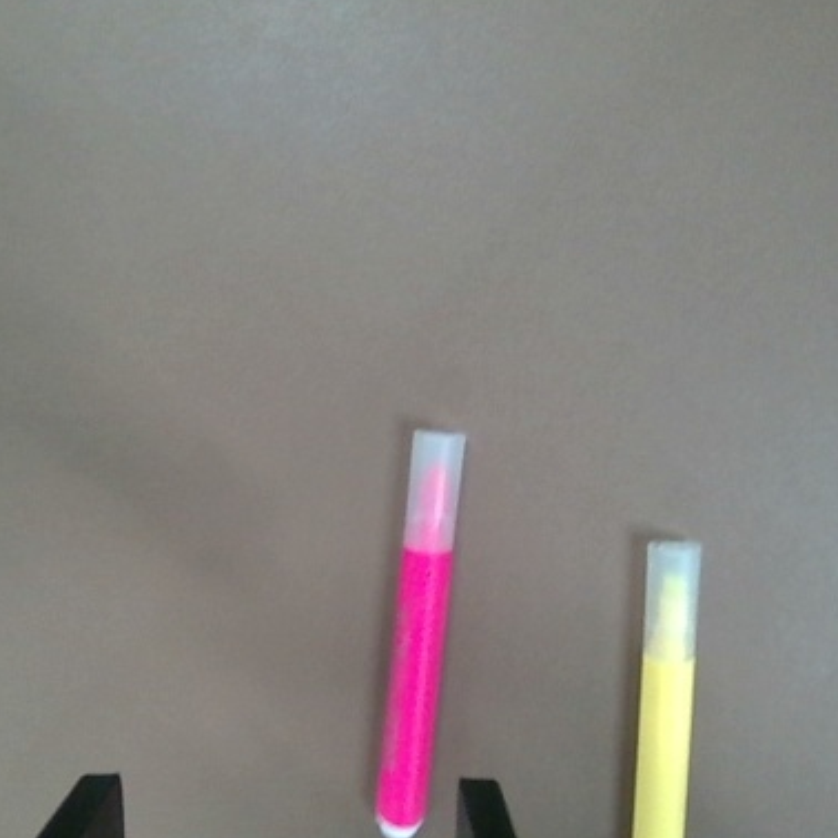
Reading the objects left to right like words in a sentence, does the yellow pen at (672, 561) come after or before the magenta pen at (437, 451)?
after
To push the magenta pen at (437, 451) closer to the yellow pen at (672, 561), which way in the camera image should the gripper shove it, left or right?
right
